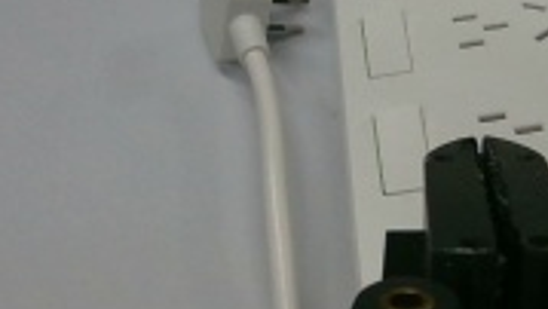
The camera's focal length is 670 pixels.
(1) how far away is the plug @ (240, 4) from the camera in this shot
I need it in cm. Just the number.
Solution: 23.3
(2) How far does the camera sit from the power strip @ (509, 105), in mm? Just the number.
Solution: 180
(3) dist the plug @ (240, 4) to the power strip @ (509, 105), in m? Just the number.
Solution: 0.100
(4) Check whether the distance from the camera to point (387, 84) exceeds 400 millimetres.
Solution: No
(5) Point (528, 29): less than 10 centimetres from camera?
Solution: No
